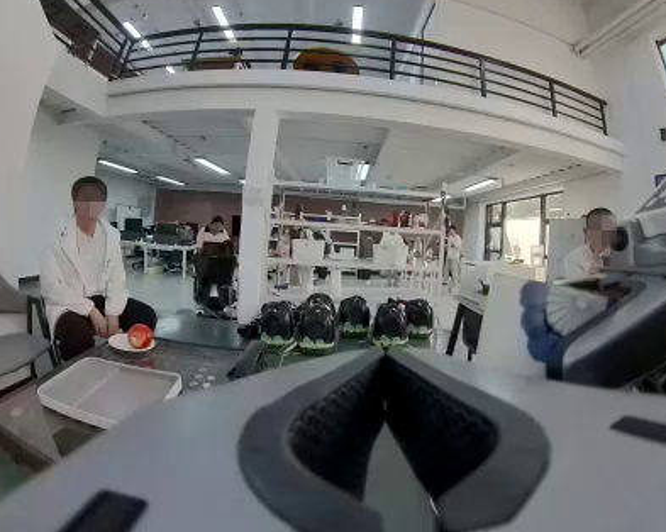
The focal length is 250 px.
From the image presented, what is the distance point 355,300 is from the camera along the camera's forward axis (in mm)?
2633

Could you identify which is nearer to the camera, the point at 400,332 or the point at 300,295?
the point at 400,332

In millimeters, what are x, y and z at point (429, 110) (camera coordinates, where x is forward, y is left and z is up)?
(2422, -1074, 1772)

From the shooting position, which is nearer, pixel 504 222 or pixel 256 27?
pixel 256 27

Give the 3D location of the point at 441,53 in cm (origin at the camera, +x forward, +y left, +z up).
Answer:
(254.6, -142.1, 293.4)

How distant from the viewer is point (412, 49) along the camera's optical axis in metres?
2.616

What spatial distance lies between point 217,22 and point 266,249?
5.747 metres

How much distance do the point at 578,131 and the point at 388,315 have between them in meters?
3.862

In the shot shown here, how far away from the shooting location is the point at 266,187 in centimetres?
260.8

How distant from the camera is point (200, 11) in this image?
148.39 inches

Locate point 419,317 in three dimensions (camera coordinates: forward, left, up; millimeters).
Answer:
(2458, -844, -536)

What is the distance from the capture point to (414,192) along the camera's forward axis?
2625 millimetres

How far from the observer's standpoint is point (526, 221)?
199.50 inches

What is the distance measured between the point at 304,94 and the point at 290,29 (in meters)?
1.196

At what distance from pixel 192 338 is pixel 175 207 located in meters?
5.191

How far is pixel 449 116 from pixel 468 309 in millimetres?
2375

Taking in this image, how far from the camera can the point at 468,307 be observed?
1.249 metres

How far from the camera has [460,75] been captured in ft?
8.311

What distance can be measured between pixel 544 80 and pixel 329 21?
4791mm

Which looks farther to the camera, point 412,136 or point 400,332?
point 412,136

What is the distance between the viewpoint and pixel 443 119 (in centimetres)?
243.9
